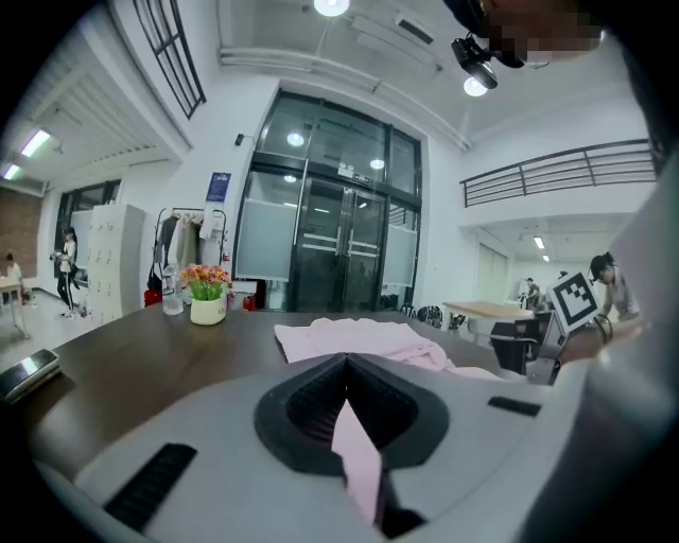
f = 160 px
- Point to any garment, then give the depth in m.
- <349, 340>, 0.5 meters
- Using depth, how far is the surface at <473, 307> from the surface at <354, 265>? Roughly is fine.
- Approx. 2.0 meters.
